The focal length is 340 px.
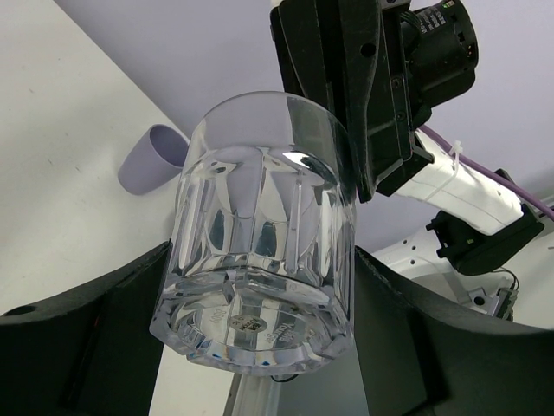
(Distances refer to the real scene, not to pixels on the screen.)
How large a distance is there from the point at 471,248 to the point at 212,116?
0.430 metres

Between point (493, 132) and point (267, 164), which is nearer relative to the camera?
point (267, 164)

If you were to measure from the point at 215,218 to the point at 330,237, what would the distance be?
0.039 m

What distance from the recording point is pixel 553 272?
60.5cm

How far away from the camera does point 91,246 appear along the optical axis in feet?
1.465

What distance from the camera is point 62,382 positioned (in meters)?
0.068

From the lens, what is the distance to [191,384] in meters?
0.462

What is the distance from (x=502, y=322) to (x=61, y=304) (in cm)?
9.9

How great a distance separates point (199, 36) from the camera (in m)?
0.653

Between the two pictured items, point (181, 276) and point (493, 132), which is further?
point (493, 132)

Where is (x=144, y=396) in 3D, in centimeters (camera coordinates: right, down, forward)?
(-4.3, 6.1, 10.9)

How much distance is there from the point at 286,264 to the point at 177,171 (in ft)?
1.420

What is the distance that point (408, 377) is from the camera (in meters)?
0.078

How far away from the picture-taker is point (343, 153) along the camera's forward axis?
0.469ft

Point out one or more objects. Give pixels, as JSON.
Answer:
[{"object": "clear glass", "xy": [264, 173]}]

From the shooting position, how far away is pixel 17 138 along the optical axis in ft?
1.439

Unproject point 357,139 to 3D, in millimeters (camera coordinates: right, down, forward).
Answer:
(35, -30, 144)

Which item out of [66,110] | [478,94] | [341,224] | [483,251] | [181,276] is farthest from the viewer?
[478,94]
